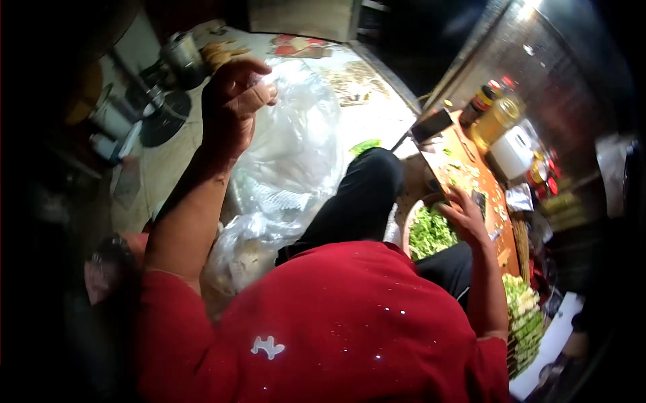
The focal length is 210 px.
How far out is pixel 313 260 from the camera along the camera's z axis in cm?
26.7

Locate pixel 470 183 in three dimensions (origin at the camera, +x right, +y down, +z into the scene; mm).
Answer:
(562, -40, 659)

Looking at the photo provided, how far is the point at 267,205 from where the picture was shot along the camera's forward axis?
0.691 metres

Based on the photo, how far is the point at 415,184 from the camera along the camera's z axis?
0.912 m

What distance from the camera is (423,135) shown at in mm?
677

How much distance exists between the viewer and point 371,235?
475mm

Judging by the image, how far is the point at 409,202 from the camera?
35.67 inches

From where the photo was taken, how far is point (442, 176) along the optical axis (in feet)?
2.201

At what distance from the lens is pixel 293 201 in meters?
0.705

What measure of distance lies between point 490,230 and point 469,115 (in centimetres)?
48.2

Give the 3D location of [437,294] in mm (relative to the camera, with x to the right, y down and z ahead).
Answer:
(148, 133, 221)

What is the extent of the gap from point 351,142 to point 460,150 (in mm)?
488

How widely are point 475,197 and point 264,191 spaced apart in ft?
2.536

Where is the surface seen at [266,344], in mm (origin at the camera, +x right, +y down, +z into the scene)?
(-56, 143, 152)

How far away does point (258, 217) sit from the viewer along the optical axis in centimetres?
64.5
